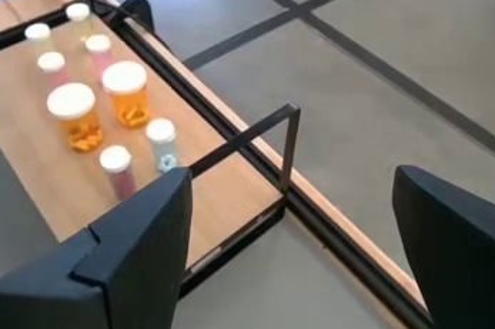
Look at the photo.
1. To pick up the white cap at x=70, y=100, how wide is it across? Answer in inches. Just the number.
1.8
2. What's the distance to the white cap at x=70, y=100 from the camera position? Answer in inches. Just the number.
18.1
